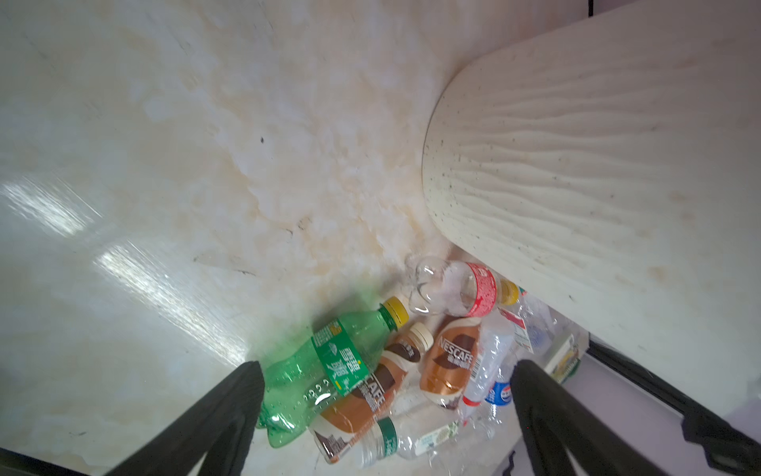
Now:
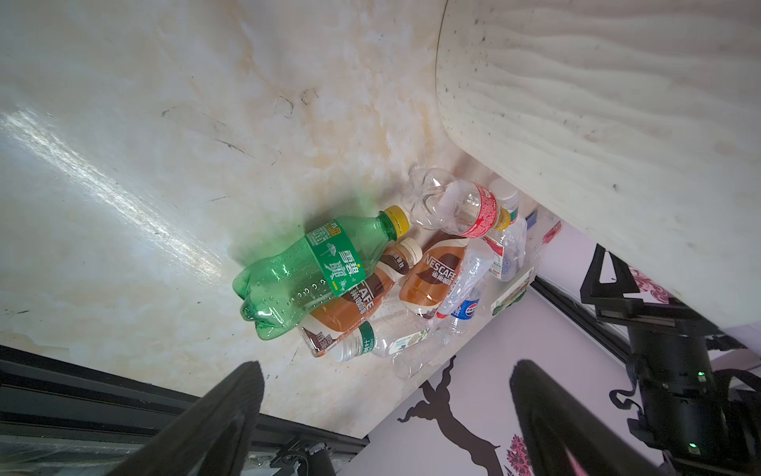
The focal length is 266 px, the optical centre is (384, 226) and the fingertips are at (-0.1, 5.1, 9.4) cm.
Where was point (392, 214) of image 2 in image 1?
[390, 305]
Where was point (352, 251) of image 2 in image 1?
[351, 348]
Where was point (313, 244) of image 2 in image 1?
[317, 345]
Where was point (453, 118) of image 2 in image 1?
[439, 207]
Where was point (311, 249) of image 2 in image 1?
[315, 350]
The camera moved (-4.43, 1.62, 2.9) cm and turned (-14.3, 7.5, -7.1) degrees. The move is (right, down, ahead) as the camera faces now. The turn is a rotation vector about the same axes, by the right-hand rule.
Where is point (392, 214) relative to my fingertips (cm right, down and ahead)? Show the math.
In image 1: (390, 305)
Lens distortion: small
Without the rotation = (390, 305) rotated by (14.3, -7.5, 7.1) degrees = (350, 235)
Parallax in x = 350 − 392 = -42 px
Pixels from centre = 350 − 384 = -34 px
Depth = (focal length × move right − pixels from centre × move ahead) ÷ parallax = (266 × (-4.43) − (-34) × 2.9) ÷ (-42) = (-1178.38 − (-98.6)) ÷ (-42) = -1079.78 ÷ (-42) = 25.7 cm
Right of the camera = (x − centre x) × depth ÷ focal length = (392 − 384) × 25.7 ÷ 266 = 0.8 cm
Down from the camera = (y − centre y) × depth ÷ focal length = (214 − 226) × 25.7 ÷ 266 = -1.2 cm
From the fingertips = (right, down, depth) − fingertips = (0.8, -1.2, 25.7) − (-0.1, 5.1, 9.4) = (0.9, -6.3, 16.3) cm
Between the fingers? no
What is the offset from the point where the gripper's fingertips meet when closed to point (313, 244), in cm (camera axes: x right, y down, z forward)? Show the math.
In image 1: (317, 345)
Lens distortion: small
Without the rotation = (317, 345) rotated by (14.3, -7.5, 7.1) degrees = (275, 265)
Parallax in x = 275 − 313 = -38 px
Pixels from centre = 275 − 384 = -109 px
Depth = (focal length × move right − pixels from centre × move ahead) ÷ parallax = (266 × (-4.43) − (-109) × 2.9) ÷ (-38) = (-1178.38 − (-316.1)) ÷ (-38) = -862.28 ÷ (-38) = 22.7 cm
Right of the camera = (x − centre x) × depth ÷ focal length = (313 − 384) × 22.7 ÷ 266 = -6.1 cm
Down from the camera = (y − centre y) × depth ÷ focal length = (244 − 226) × 22.7 ÷ 266 = 1.5 cm
From the fingertips = (right, down, depth) − fingertips = (-6.1, 1.5, 22.7) − (-0.1, 5.1, 9.4) = (-6.0, -3.6, 13.3) cm
Between the fingers? no
